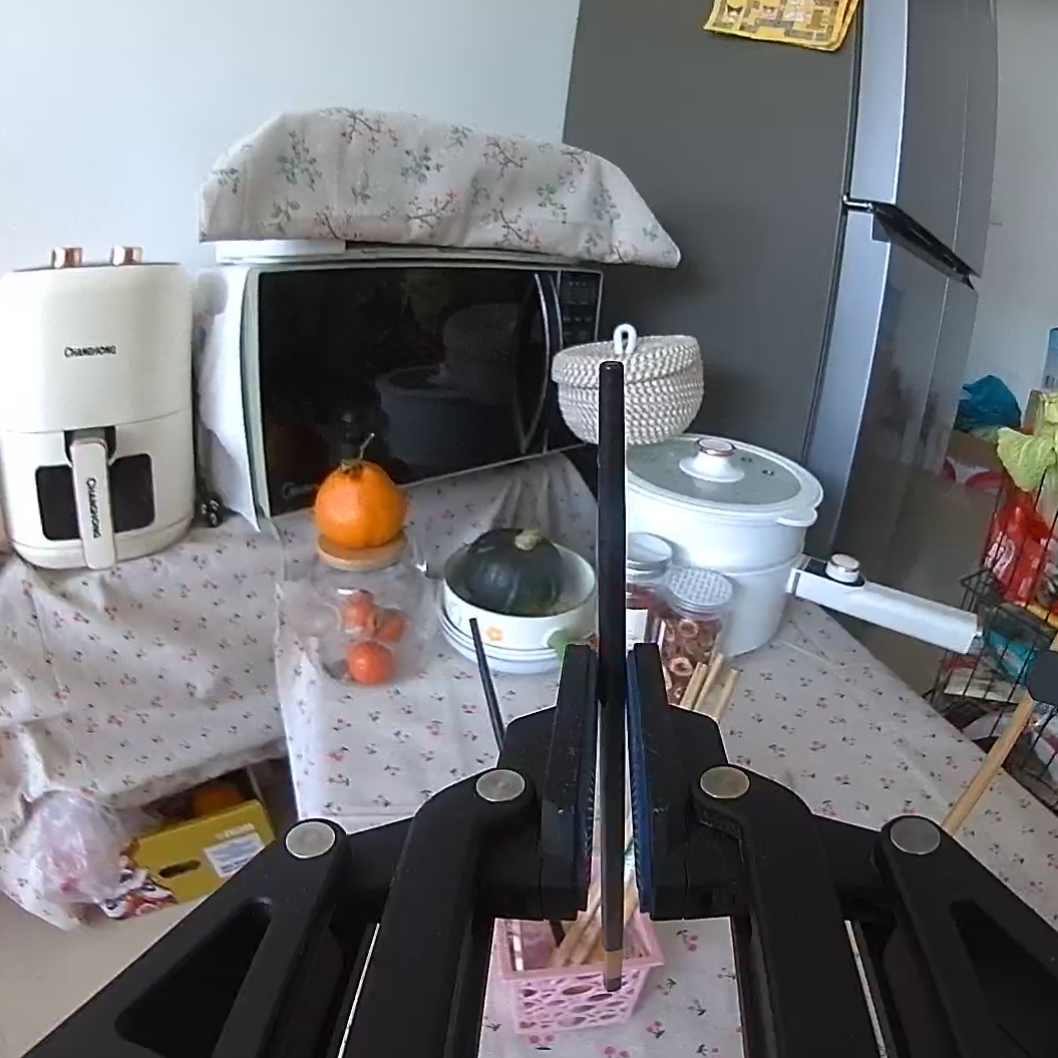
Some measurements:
Turned upside down by a half turn, would the image show the long handle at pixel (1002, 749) in its right half? No
From the middle of the image, which direction, left or right, should a sideways sweep go so that it reaches the border having never met the long handle? Left
Moving the cream air fryer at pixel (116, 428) which way, left or right, would make it more off-centre in the picture? Left
Which would be the incorrect pick if the instruction was 'take the one on the right in this view', the cream air fryer or the dark green squash? The cream air fryer
To touch the cream air fryer, would the camera have to travel farther than the long handle is from it? Yes
